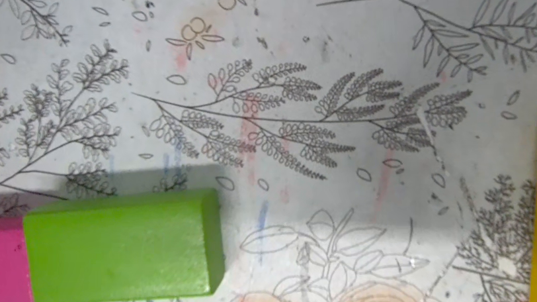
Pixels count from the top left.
The maximum extent of the green block is roughly 6 centimetres.
In camera coordinates, the green block has a depth of 14 centimetres.
